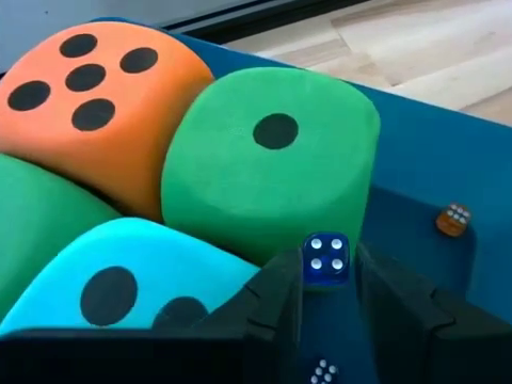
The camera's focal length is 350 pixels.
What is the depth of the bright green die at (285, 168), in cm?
13.4
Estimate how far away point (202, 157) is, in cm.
12.9
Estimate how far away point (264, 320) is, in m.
0.06
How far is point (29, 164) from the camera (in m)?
0.13
